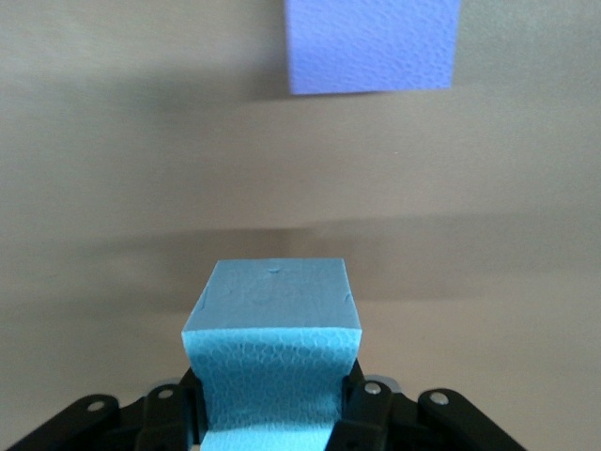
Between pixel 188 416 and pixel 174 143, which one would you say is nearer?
pixel 188 416

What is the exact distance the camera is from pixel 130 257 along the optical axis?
23.9cm

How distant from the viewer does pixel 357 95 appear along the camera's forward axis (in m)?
0.192

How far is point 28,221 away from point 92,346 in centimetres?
10.5

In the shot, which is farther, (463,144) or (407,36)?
(463,144)

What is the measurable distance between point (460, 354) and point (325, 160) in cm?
17.6

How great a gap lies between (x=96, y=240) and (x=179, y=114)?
103 millimetres

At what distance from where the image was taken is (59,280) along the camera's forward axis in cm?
24.9

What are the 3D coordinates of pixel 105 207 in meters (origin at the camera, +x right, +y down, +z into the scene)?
(-0.122, -0.012, 0.224)

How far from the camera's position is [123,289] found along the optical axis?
0.821 feet

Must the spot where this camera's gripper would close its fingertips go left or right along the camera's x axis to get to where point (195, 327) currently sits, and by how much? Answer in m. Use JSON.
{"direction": "left", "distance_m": 0.025}

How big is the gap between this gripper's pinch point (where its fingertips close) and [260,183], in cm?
10.0

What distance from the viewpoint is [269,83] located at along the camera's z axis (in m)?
0.190

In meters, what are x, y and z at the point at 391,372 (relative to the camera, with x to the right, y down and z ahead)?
(0.067, 0.110, 0.274)

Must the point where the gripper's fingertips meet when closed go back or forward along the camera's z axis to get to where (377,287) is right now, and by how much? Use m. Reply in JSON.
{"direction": "forward", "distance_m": 0.078}

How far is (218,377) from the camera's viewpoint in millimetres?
125

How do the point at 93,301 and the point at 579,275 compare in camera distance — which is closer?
the point at 579,275

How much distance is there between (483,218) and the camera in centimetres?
21.9

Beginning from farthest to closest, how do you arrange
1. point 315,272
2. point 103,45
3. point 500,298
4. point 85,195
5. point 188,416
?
point 500,298 → point 85,195 → point 103,45 → point 315,272 → point 188,416

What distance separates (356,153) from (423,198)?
0.160 ft

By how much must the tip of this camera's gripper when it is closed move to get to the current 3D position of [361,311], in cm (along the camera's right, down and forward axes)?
(5.1, -0.1, 8.7)

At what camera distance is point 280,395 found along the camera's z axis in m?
0.130

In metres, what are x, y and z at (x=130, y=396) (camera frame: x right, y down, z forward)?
(-0.141, 0.138, 0.295)

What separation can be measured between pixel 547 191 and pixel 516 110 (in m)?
0.054

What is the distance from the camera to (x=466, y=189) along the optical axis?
0.693 ft

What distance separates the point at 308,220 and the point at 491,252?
11.8cm

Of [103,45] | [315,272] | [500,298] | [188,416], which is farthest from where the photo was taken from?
[500,298]
